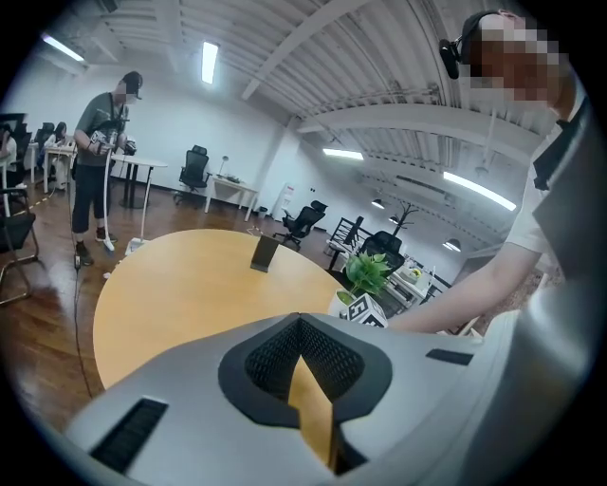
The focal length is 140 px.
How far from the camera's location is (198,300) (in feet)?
1.153

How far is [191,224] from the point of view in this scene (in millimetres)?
2017

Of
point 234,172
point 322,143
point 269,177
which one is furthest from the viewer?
point 322,143

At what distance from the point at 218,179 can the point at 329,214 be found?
4.500m

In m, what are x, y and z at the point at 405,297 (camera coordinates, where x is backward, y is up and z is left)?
(-2.999, -1.452, -2.634)

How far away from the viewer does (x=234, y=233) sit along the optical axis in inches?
32.70

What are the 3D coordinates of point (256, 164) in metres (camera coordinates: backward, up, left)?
(-3.559, 2.053, 1.201)

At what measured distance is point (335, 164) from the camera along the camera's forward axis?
4.943 meters

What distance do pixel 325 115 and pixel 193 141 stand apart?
9.889ft

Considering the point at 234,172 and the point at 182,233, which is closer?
the point at 182,233

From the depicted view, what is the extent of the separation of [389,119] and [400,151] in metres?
1.537

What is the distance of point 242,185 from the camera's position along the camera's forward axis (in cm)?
286.8

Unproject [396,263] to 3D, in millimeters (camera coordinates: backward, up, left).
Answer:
(-1290, -239, -977)

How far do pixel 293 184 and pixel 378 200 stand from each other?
3165 millimetres

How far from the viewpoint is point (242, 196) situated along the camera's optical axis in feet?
12.373

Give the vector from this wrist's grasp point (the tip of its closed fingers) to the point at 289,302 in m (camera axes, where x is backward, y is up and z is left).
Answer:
(-0.413, -0.186, 0.050)

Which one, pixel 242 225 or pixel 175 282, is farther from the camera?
pixel 242 225

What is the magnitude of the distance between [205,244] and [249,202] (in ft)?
12.157

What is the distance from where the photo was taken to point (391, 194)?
4876 mm

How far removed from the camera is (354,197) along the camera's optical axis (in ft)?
19.434

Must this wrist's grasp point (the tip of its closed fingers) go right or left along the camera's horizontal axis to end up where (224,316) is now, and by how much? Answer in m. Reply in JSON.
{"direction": "left", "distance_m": 0.225}

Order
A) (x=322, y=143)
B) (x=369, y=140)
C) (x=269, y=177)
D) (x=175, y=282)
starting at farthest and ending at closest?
(x=322, y=143), (x=269, y=177), (x=369, y=140), (x=175, y=282)

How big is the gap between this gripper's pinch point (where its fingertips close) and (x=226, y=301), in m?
0.401

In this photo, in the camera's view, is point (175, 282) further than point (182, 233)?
No

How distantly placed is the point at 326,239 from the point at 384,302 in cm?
294.1

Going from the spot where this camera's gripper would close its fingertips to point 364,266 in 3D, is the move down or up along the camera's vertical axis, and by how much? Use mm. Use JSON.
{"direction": "down", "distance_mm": 39}

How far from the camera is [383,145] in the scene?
2.794 m
